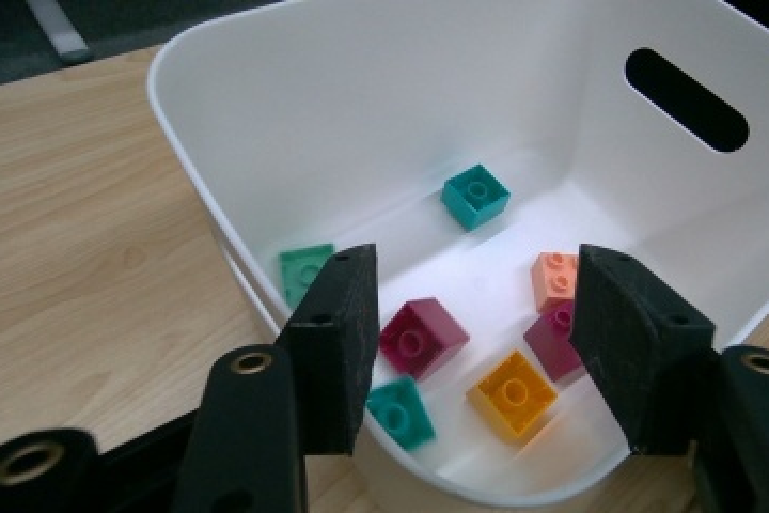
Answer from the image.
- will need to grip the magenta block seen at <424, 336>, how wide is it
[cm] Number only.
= 3.8
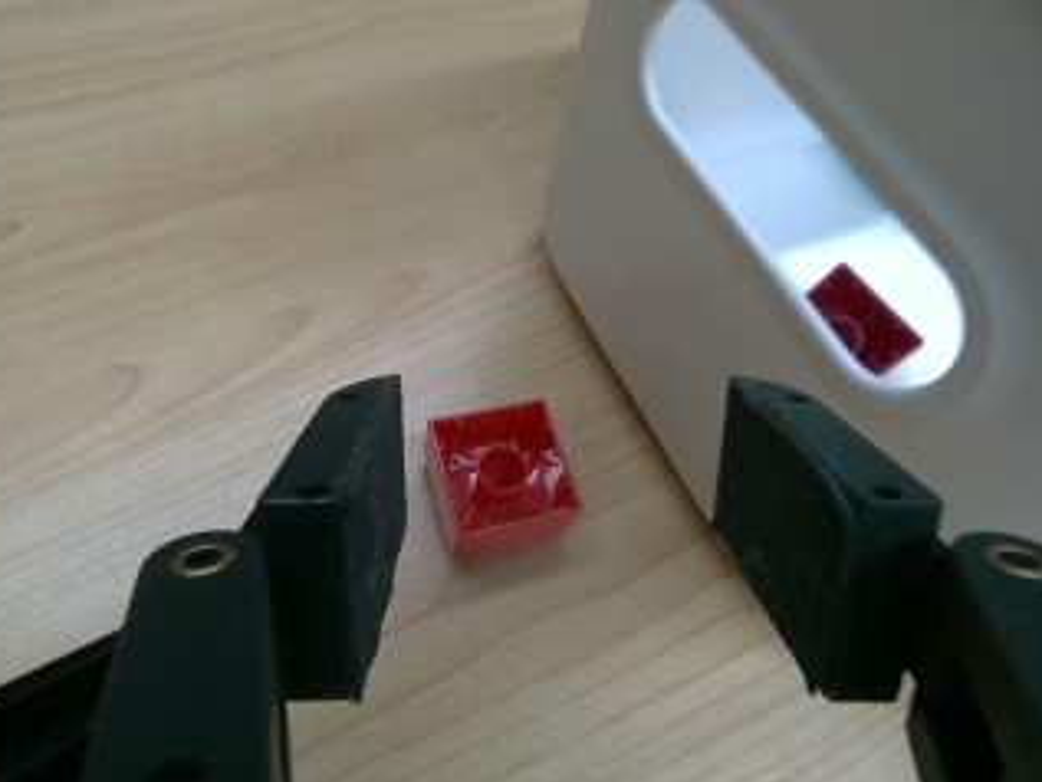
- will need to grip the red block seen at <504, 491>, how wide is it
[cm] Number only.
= 3.4
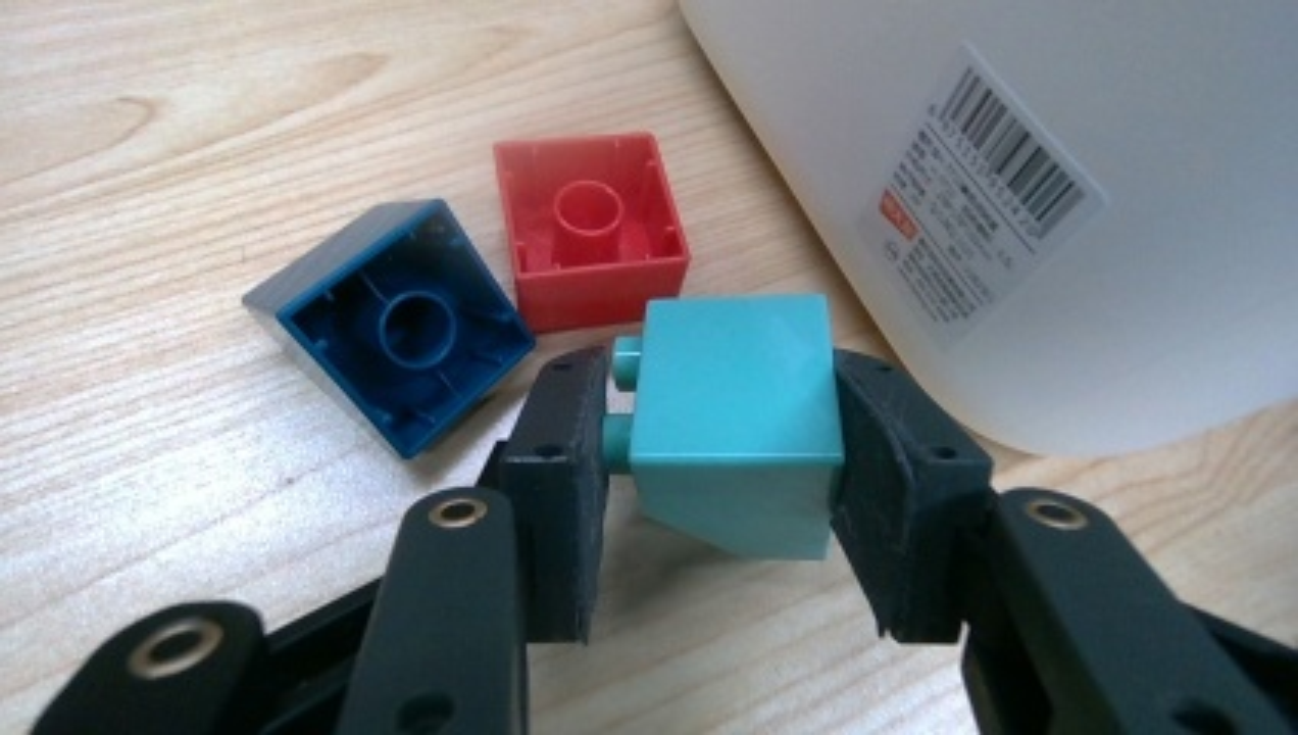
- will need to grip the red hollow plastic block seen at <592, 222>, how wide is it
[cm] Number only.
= 3.4
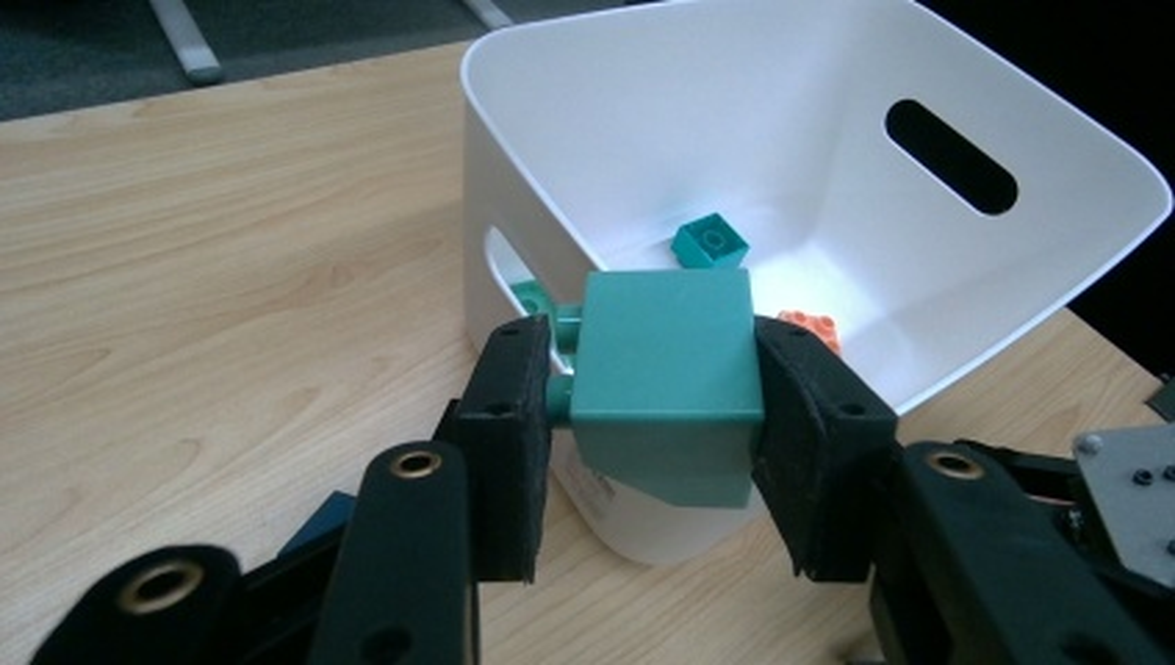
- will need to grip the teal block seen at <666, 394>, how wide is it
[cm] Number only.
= 2.9
